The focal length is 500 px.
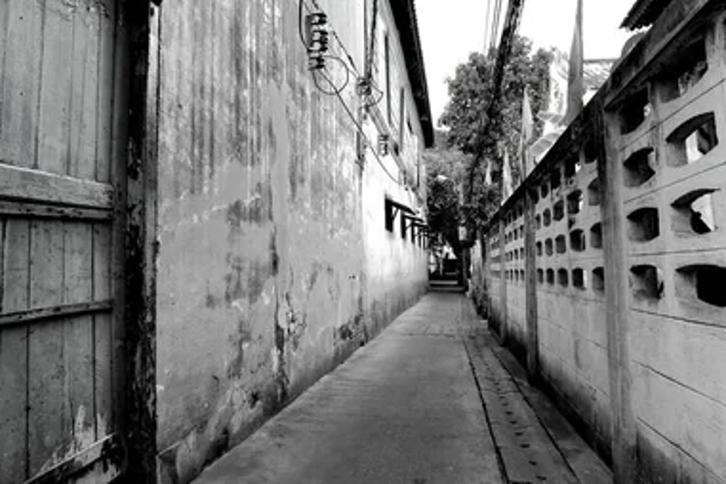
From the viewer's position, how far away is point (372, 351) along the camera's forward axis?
25.2ft

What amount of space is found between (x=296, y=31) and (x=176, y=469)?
4.17 metres

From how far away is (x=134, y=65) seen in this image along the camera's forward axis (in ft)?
8.75

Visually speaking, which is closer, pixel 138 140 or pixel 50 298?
pixel 50 298

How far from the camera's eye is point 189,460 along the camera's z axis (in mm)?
3047

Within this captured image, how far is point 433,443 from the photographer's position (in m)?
3.68

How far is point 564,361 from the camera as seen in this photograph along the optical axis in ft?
14.0

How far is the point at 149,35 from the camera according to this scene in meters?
2.64

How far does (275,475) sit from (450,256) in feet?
121

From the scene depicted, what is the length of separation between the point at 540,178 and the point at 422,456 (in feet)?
10.2

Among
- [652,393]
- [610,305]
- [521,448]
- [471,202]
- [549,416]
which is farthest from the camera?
[471,202]

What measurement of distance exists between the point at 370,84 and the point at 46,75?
24.5ft

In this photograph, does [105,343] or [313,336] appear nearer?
[105,343]

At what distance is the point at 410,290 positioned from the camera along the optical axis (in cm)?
1592

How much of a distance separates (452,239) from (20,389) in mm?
25991

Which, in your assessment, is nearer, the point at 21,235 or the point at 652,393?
the point at 21,235

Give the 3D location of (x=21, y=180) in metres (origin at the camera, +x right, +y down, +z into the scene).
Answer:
(-1.37, -0.26, 2.02)

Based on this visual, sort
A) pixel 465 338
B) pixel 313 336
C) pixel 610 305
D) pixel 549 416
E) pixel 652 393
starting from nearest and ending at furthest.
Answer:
pixel 652 393 → pixel 610 305 → pixel 549 416 → pixel 313 336 → pixel 465 338

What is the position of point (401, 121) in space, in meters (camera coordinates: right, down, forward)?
(1.18, -3.76, 15.16)

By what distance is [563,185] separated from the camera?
4308mm

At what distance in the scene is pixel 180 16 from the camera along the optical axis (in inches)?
115

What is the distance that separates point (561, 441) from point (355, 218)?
486 centimetres

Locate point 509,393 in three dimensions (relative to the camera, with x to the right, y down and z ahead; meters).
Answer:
(1.45, 1.47, 5.10)
